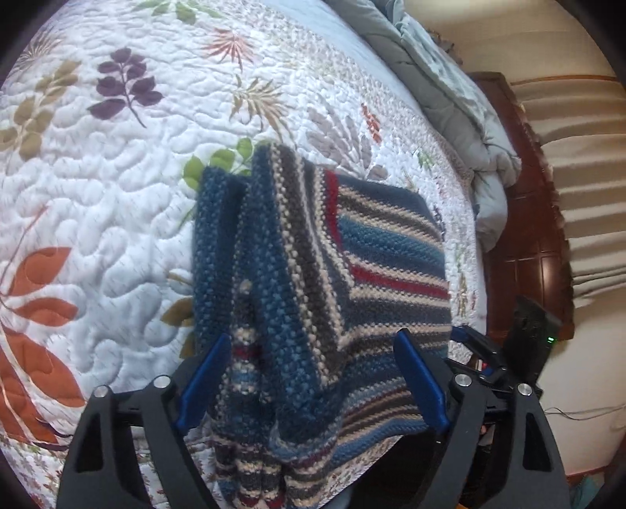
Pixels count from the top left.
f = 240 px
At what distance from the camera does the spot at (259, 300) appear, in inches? approximately 5.2 in
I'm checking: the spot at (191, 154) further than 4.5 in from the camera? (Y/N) Y
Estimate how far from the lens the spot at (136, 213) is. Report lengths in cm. approximately 12.0 cm
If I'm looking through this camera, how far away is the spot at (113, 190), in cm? approximately 10.8 cm
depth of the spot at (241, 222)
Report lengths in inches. approximately 6.4 in
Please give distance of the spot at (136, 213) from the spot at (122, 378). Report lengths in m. approximately 0.102 m
